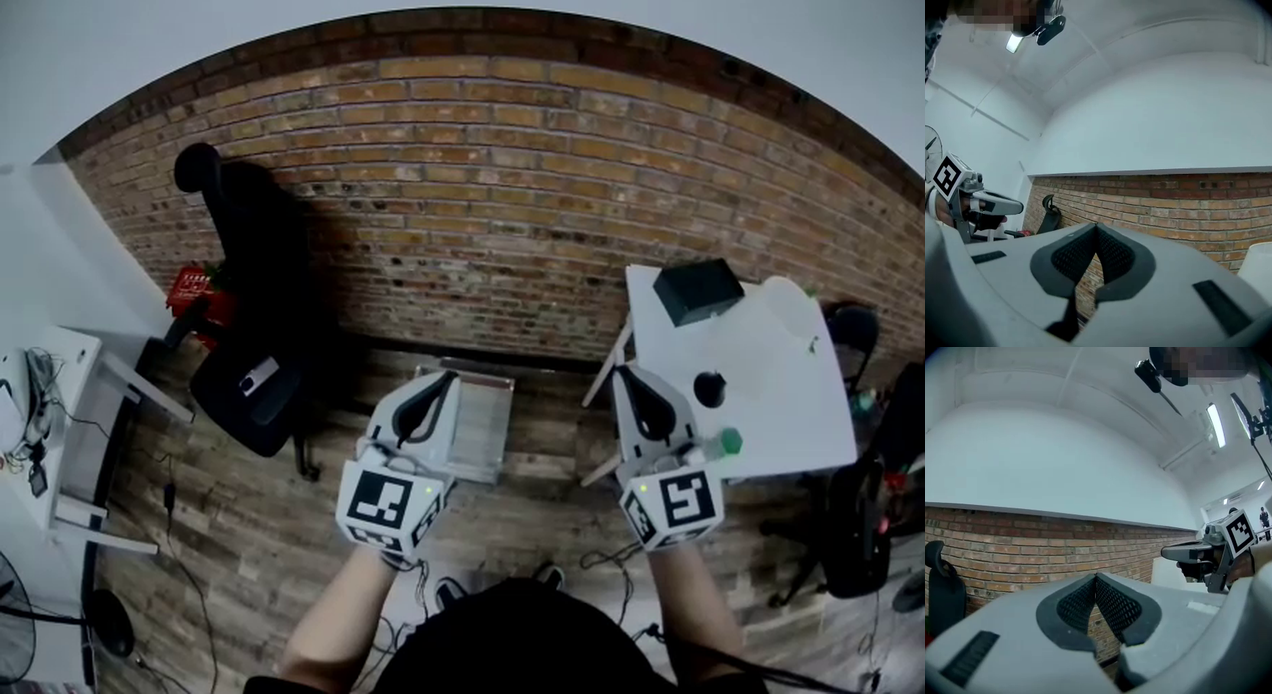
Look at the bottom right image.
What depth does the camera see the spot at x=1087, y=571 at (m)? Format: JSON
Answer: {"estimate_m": 0.72}
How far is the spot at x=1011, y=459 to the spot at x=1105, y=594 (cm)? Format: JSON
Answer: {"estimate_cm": 93}
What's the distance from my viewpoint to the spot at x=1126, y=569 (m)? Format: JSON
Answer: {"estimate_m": 0.90}
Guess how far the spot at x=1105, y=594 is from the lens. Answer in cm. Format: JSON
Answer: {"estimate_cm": 8}
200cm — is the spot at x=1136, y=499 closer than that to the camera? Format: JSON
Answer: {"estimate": true}
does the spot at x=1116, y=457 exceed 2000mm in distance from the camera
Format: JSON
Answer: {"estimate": false}
